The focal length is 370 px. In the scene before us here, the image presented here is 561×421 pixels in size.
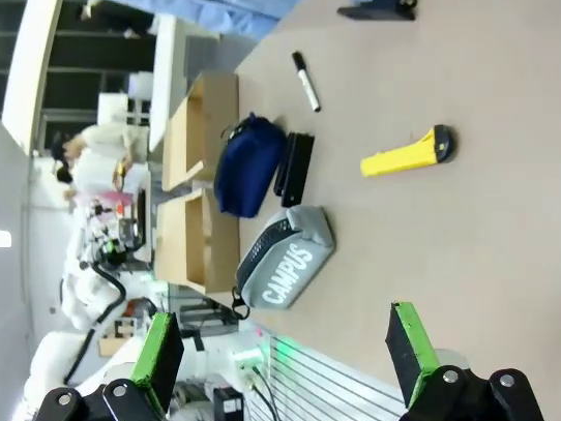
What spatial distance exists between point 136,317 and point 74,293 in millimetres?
2227

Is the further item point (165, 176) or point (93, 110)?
point (93, 110)

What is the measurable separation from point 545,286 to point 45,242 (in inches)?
248.51

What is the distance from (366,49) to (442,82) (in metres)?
0.143

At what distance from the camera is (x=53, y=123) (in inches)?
212.04

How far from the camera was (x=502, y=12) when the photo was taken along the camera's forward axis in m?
0.274

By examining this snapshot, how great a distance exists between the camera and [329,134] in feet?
1.775

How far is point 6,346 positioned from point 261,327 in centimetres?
436.9

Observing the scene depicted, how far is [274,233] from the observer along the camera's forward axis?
0.518 m

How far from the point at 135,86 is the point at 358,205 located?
18.480 ft

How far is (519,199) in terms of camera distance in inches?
10.98

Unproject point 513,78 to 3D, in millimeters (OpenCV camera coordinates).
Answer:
(207, -117, 275)

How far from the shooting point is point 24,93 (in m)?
4.754

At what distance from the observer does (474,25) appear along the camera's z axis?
0.305m

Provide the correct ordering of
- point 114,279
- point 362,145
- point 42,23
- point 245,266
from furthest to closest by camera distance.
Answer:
point 42,23 > point 114,279 > point 245,266 > point 362,145

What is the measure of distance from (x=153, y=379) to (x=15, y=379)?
5.294m

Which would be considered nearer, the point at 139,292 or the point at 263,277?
the point at 263,277

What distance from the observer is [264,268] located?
21.86 inches

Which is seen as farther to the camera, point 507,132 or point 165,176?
point 165,176

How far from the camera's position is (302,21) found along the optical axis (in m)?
0.604

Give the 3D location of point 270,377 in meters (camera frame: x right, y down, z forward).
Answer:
(-0.025, 0.477, 1.011)

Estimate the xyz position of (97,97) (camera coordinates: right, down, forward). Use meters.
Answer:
(-3.092, -1.951, 5.727)

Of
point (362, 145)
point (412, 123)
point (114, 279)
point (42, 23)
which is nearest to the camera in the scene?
point (412, 123)
